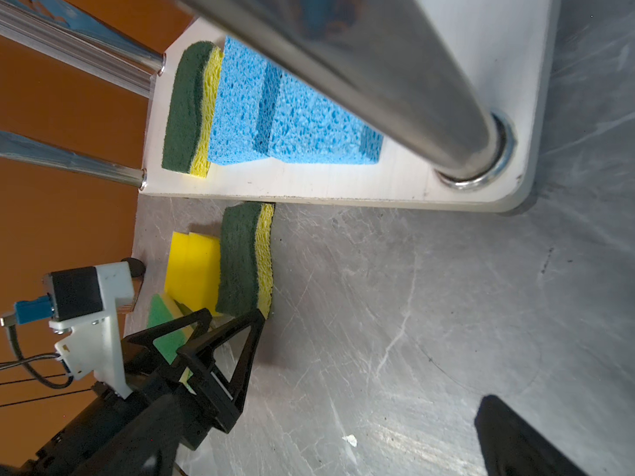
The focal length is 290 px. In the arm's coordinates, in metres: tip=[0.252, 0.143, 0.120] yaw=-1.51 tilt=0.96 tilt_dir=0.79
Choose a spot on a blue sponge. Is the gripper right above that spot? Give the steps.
Blue sponge: pixel (276, 119)
Going straight down, the gripper lands at: (455, 361)
Offset right in the image: about -0.067 m
Offset up in the image: about 0.136 m
Image right, in the arm's axes = (cos(yaw), sin(yaw)) = (cos(-1.51), sin(-1.51)) = (0.061, -0.998)
Image up, in the arm's axes = (-sin(yaw), cos(yaw)) = (0.998, 0.061)
Move = offset right * image right + offset up * image up = -0.067 * (0.061, -0.998) + 0.136 * (0.998, 0.061) = (0.132, 0.075) m
Target = tip + move = (0.252, 0.143) + (0.132, 0.075) = (0.384, 0.218) m
Length of the move = sqrt(0.132^2 + 0.075^2) = 0.152 m
Lined up (within 0.02 m)? 0.152 >= 0.02, so no
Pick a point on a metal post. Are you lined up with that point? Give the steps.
Metal post: pixel (61, 158)
Going straight down, the gripper lands at: (455, 361)
Offset right in the image: about -0.397 m
Offset up in the image: about 0.197 m
Image right, in the arm's axes = (cos(yaw), sin(yaw)) = (cos(-1.51), sin(-1.51)) = (0.061, -0.998)
Image up, in the arm's axes = (-sin(yaw), cos(yaw)) = (0.998, 0.061)
Move = offset right * image right + offset up * image up = -0.397 * (0.061, -0.998) + 0.197 * (0.998, 0.061) = (0.172, 0.408) m
Target = tip + move = (0.252, 0.143) + (0.172, 0.408) = (0.424, 0.551) m
Length of the move = sqrt(0.172^2 + 0.408^2) = 0.443 m
Lined up (within 0.02 m)? 0.443 >= 0.02, so no
